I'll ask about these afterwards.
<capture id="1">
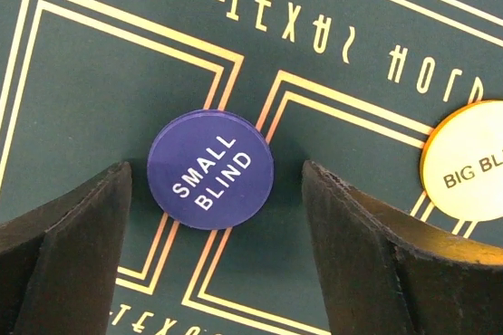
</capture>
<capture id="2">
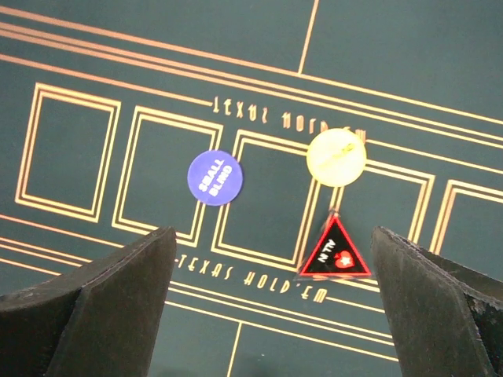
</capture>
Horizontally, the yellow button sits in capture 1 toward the right.
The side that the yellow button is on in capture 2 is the right.
